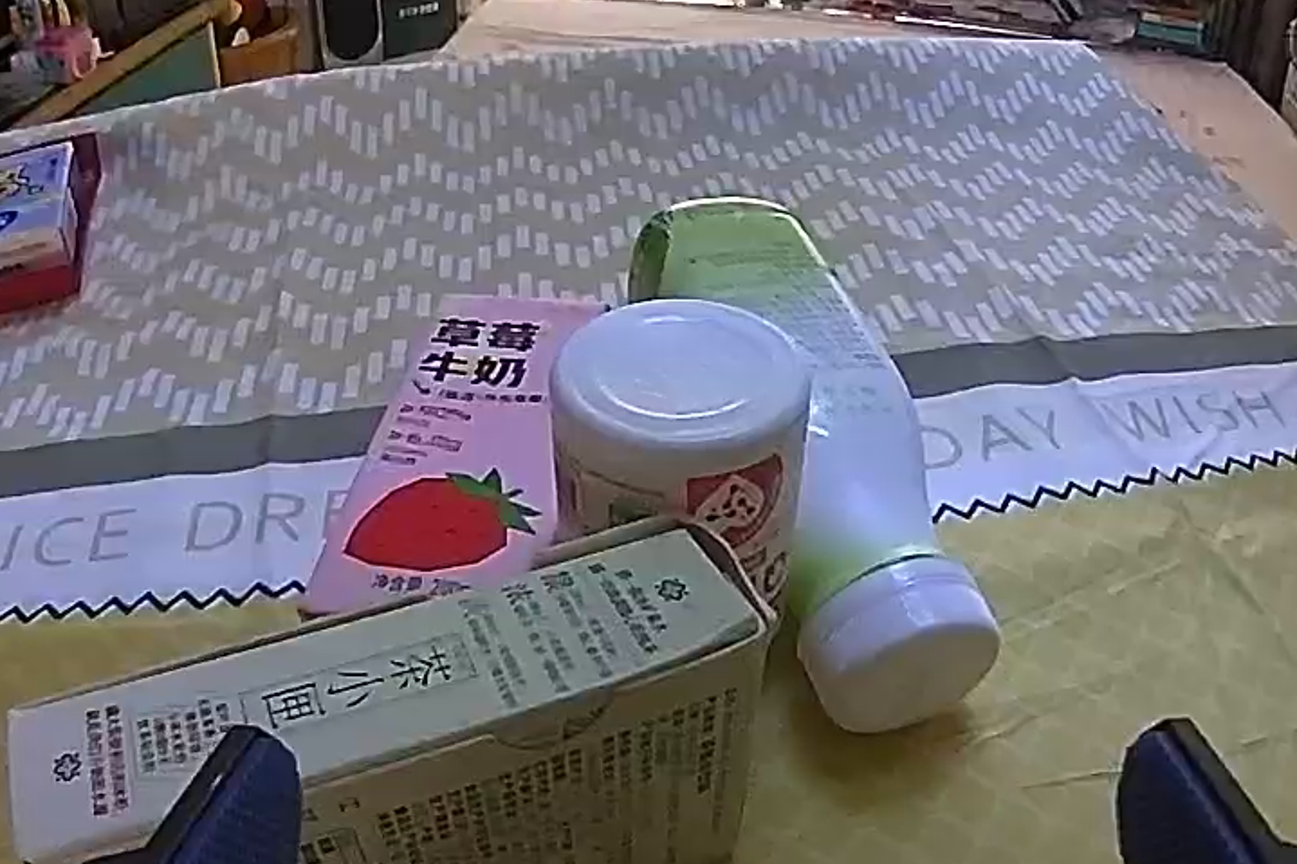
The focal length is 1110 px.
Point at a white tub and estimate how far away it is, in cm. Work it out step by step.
Location: (680, 435)
Edges: (553, 434), (803, 469)
Size in the image = sqrt((803 - 553)^2 + (469 - 434)^2) = 252 px
True size: about 4.4 cm
Distance = focal length * true size / size in the image = 1110 * 4.4 / 252 = 19.4 cm
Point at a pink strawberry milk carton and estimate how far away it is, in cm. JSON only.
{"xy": [464, 462], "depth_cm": 24.3}
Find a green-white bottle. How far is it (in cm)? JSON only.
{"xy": [852, 489], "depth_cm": 23.4}
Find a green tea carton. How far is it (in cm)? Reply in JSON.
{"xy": [437, 760], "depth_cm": 14.7}
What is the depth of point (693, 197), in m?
0.431
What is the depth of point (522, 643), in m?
0.162
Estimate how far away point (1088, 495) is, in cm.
29.8
